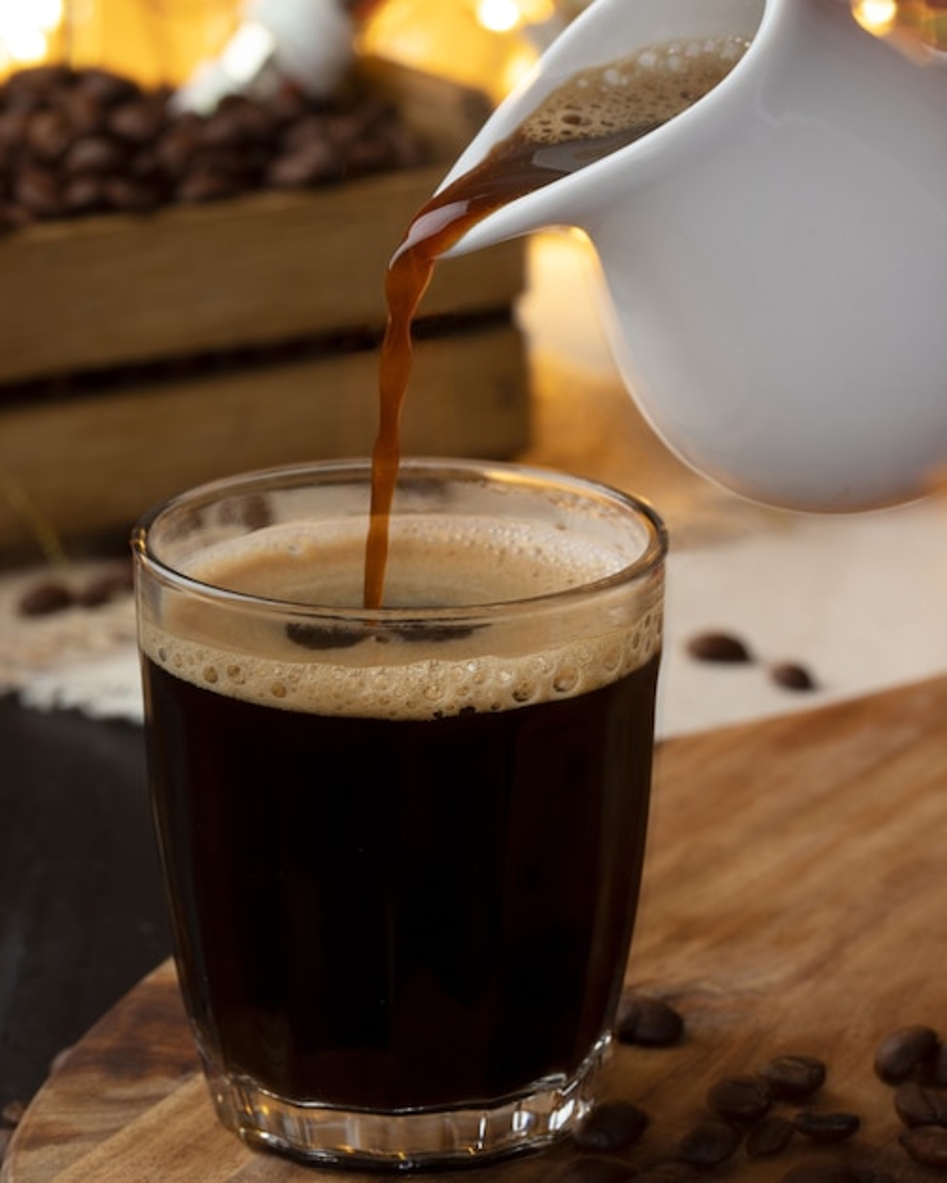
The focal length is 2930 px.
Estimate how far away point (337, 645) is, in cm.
38.0
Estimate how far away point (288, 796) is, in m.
0.39
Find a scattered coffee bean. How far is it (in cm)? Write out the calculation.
Position in the image: (611, 1127)
Edge pixels: (573, 1140), (645, 1114)
Apparent span = sqrt((645 - 573)^2 + (1140 - 1114)^2) = 77 px
Actual span ≈ 1.1 cm
Distance from the camera = focal length * actual span / apparent span = 2930 * 1.1 / 77 = 41.9 cm
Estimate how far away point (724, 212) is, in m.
0.38
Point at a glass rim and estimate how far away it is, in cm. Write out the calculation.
Position in the image: (407, 473)
Edge pixels: (131, 541), (664, 533)
Apparent span = sqrt((664 - 131)^2 + (541 - 533)^2) = 533 px
Actual span ≈ 7.6 cm
Distance from the camera = focal length * actual span / apparent span = 2930 * 7.6 / 533 = 41.8 cm
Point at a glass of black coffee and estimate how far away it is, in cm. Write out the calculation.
Position in the image: (399, 796)
Edge pixels: (399, 1165), (411, 462)
Apparent span = sqrt((411 - 399)^2 + (1165 - 462)^2) = 703 px
Actual span ≈ 9.6 cm
Distance from the camera = focal length * actual span / apparent span = 2930 * 9.6 / 703 = 40.0 cm
